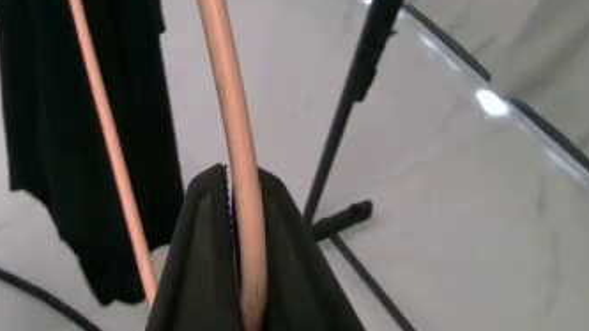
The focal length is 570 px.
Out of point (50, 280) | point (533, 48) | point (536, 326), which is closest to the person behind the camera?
point (50, 280)

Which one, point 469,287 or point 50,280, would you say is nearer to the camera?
point 50,280

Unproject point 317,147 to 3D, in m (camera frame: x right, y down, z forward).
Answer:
(0.055, -0.046, 1.572)

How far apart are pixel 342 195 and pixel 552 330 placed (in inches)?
21.59

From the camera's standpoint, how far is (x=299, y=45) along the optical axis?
1.819 meters

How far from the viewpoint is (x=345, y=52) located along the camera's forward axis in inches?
72.14

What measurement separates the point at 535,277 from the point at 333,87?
2.353 feet

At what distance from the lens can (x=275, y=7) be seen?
6.270ft

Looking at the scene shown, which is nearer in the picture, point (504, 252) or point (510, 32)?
point (504, 252)

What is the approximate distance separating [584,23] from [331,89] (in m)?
0.636

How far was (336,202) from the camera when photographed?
4.851ft

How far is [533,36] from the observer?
1675 mm

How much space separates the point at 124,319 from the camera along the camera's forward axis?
3.787ft

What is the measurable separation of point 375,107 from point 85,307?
985mm

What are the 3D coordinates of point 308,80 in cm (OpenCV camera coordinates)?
(3.4, -24.6, 173.0)

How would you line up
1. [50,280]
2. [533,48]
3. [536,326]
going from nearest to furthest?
[50,280], [536,326], [533,48]

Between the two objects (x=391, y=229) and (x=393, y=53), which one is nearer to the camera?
(x=391, y=229)

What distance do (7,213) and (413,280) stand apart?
0.957 metres

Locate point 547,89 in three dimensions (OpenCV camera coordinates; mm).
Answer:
(679, -205, 1738)

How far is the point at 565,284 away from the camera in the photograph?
1458mm

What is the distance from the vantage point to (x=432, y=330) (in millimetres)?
1312

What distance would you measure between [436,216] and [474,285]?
0.637 ft

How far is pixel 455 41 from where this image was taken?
6.243ft
